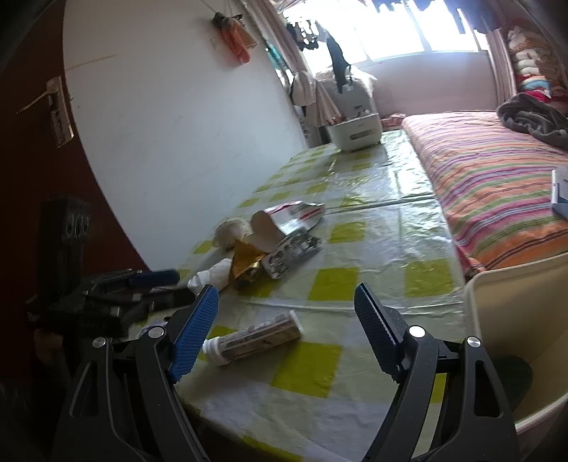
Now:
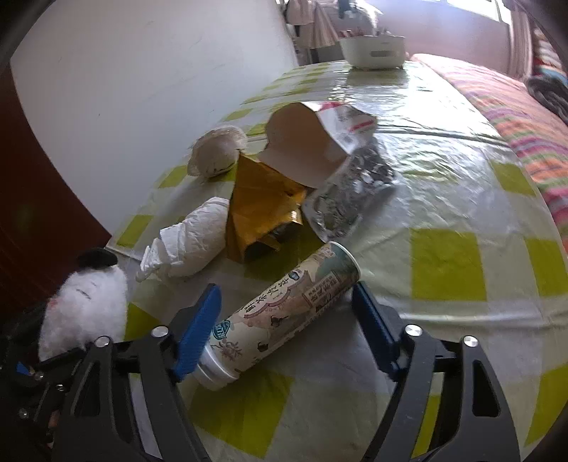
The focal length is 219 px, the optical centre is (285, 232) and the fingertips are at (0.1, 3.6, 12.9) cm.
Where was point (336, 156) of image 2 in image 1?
[281, 237]
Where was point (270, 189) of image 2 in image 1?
[249, 254]
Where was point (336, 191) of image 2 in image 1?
[282, 253]
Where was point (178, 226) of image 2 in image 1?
[206, 271]
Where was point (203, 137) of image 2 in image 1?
[221, 224]
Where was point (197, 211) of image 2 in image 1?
[216, 265]
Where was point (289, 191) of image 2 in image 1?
[257, 254]
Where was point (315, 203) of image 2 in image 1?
[269, 260]
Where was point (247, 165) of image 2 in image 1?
[239, 243]
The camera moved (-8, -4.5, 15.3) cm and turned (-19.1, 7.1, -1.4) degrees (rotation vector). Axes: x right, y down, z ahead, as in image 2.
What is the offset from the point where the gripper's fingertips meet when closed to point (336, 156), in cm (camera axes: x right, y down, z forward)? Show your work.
In image 1: (281, 237)
Lens distortion: small
With the camera's turn undone = (281, 237) rotated by (19.1, -7.1, 1.4) degrees = (253, 161)
Shift in x = 253 − 336 = -83 px
Pixels from centre = 253 − 285 = -32 px
Depth = (focal length × move right − pixels from centre × move ahead) ÷ shift = (219 × (-8) − (-32) × 15.3) ÷ (-83) = (-1752 − (-489.6)) ÷ (-83) = -1262.4 ÷ (-83) = 15.2 cm
Right of the camera ≈ 3.8 cm
Down from the camera ≈ -5.7 cm
Offset = (right, down, depth) − fingertips = (3.8, -5.7, 15.2) − (0.1, 3.6, 12.9) = (3.7, -9.3, 2.3) cm
Would closing now pinch that exact spot? no
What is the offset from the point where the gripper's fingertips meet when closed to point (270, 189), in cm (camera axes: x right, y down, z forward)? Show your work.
In image 1: (249, 254)
Lens distortion: small
With the camera's turn undone = (249, 254) rotated by (19.1, -7.1, 1.4) degrees = (219, 178)
Shift in x = 219 − 270 = -51 px
Pixels from centre = 219 − 285 = -66 px
Depth = (focal length × move right − pixels from centre × move ahead) ÷ shift = (219 × (-8) − (-66) × 15.3) ÷ (-51) = (-1752 − (-1009.8)) ÷ (-51) = -742.2 ÷ (-51) = 14.6 cm
Right of the camera = (x − centre x) × depth ÷ focal length = (270 − 285) × 14.6 ÷ 219 = -1.0 cm
Down from the camera = (y − centre y) × depth ÷ focal length = (189 − 232) × 14.6 ÷ 219 = -2.9 cm
Offset = (right, down, depth) − fingertips = (-1.0, -2.9, 14.6) − (0.1, 3.6, 12.9) = (-1.1, -6.5, 1.7) cm
Would closing now pinch that exact spot? no
